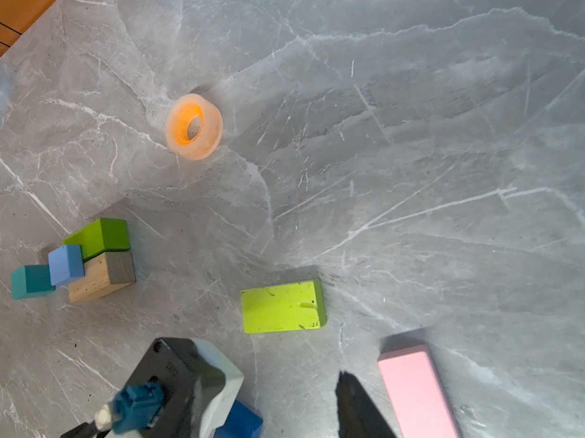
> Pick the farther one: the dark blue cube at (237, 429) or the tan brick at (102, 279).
The tan brick.
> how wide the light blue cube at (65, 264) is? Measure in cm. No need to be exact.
~3 centimeters.
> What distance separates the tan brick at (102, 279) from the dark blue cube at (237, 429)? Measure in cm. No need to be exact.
~17 centimeters.
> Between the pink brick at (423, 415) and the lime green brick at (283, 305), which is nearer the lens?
The pink brick.
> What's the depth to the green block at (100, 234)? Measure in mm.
~297 millimeters.
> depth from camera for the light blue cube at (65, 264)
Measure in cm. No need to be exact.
~29 centimeters.
